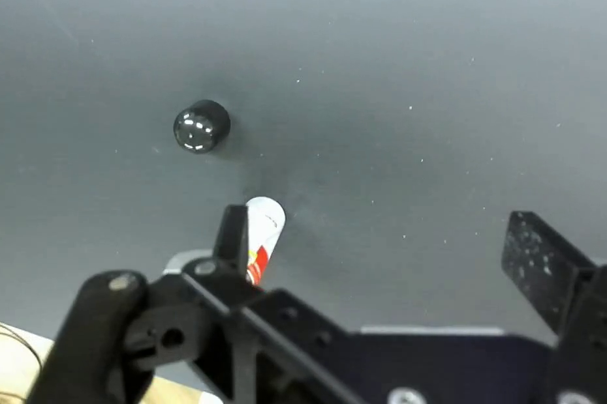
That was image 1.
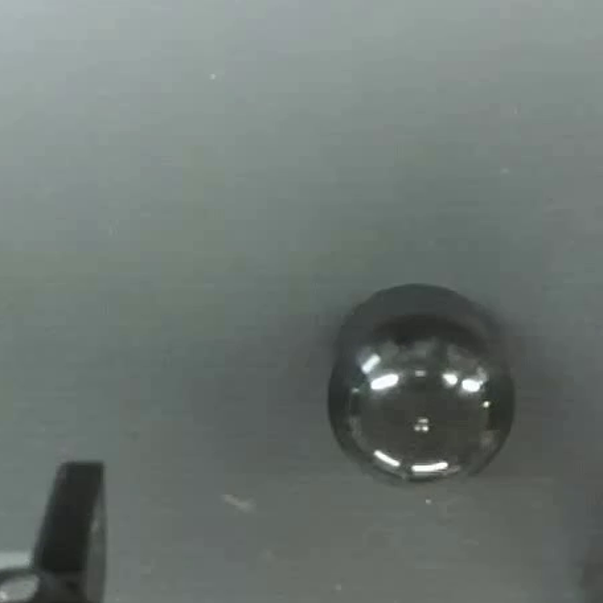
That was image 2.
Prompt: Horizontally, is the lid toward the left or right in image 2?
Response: Right.

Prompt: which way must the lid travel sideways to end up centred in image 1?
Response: Right.

